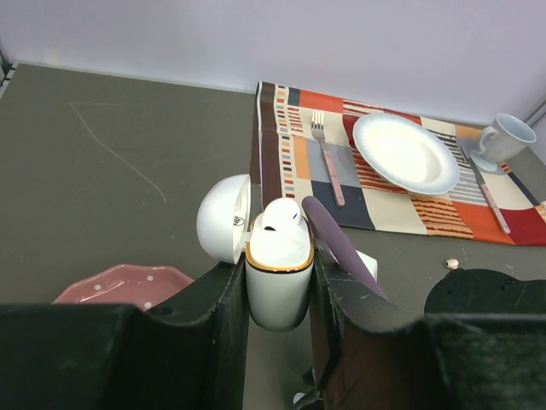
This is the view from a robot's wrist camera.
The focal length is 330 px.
### Which one is deeper in the image, the open lid at 222,218 or point 182,60? Answer in a sentence.
Of the pair point 182,60 and the open lid at 222,218, the one farther out is point 182,60.

### The white charging case at 277,273 is how far from the camera? Answer in a sentence.
The white charging case at 277,273 is at a depth of 4.0 inches.

### From this vantage point, how far off is point 495,161? Answer in a sentence.
Measured from the camera, point 495,161 is 27.4 inches away.

### Depth to point 25,272, please. Answer in a sentence.
Point 25,272 sits 13.6 inches from the camera.

### So how far is point 182,60 from the open lid at 222,218? Answer in a sentence.
The distance of point 182,60 from the open lid at 222,218 is about 23.4 inches.

### Please report the distance between the lens and point 14,197. Answer in a sentence.
Measured from the camera, point 14,197 is 15.4 inches away.

